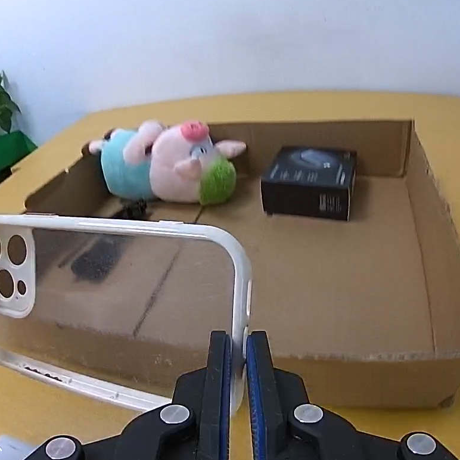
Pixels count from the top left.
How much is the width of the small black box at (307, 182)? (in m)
Close to 0.101 m.
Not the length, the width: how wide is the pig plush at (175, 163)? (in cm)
About 9.1 cm, judging by the image.
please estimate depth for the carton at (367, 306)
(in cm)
Looks like 29.8 cm.
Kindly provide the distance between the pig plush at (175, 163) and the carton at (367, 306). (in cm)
approx 26.4 cm
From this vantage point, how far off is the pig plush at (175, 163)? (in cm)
The depth is 41.9 cm.
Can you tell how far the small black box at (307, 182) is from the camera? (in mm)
About 387 mm.
